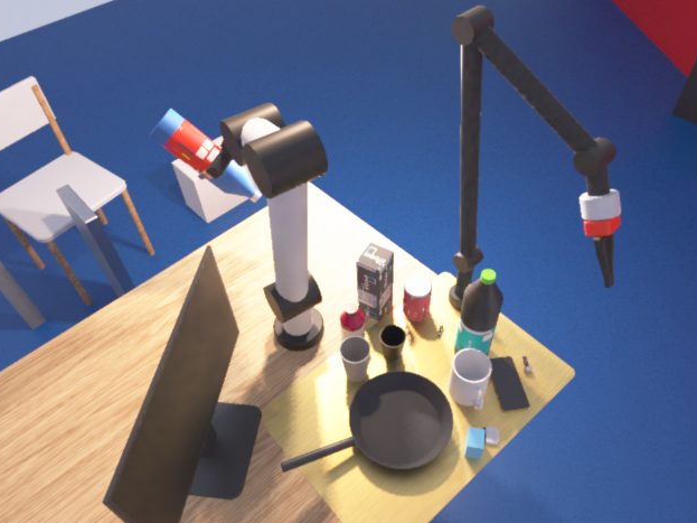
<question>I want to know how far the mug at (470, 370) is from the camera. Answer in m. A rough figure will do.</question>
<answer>1.4</answer>
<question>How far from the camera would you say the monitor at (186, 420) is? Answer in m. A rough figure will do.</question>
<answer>1.1</answer>
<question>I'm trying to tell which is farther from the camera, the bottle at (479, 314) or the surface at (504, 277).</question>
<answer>surface at (504, 277)</answer>
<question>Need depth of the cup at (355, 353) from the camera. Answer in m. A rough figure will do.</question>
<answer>1.4</answer>
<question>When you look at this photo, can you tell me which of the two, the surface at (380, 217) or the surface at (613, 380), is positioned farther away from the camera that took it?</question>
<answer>surface at (380, 217)</answer>
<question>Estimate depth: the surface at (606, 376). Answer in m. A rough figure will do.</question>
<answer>2.3</answer>
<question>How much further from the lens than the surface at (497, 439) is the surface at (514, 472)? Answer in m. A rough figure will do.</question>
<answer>0.8</answer>
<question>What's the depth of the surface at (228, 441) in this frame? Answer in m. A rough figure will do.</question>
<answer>1.3</answer>
